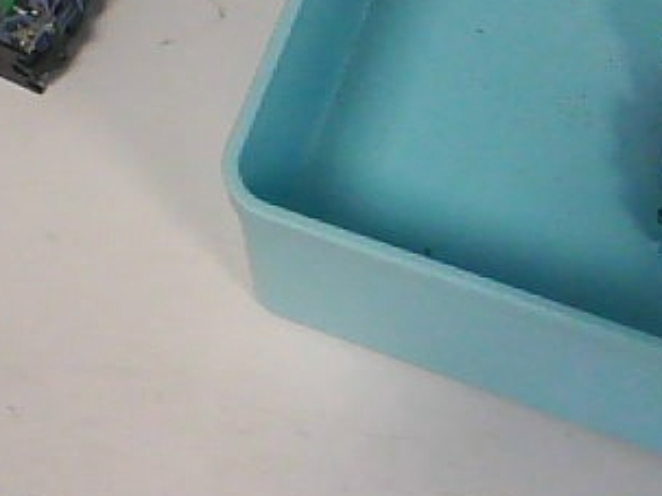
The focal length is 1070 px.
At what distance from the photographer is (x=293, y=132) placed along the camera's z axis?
1.096ft

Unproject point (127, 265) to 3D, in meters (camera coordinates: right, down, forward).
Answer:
(-0.067, 0.006, 0.352)

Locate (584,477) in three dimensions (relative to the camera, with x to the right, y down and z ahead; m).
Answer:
(0.080, 0.072, 0.343)

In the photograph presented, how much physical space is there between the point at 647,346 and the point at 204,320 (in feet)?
0.488

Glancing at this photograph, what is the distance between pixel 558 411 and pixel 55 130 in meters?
0.191

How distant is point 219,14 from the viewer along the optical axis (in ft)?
1.274

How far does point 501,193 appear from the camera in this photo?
37.3cm

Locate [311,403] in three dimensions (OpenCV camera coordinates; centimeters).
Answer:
(-0.6, 5.0, 34.2)

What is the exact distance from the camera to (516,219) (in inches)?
14.58

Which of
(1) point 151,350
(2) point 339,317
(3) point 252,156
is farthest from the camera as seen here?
(1) point 151,350

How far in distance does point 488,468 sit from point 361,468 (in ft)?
0.131

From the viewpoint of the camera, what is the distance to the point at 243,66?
382 millimetres

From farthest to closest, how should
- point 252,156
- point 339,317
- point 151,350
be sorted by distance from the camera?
1. point 151,350
2. point 339,317
3. point 252,156

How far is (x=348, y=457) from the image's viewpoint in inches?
13.27

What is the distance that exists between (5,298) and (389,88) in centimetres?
15.0

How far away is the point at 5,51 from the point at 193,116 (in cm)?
6.6

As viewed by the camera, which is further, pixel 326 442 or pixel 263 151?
pixel 326 442

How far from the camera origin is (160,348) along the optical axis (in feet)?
1.127

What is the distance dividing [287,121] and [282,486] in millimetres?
112

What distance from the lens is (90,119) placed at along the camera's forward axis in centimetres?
37.0

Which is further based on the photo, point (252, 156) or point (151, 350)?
point (151, 350)

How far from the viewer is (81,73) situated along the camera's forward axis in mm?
376
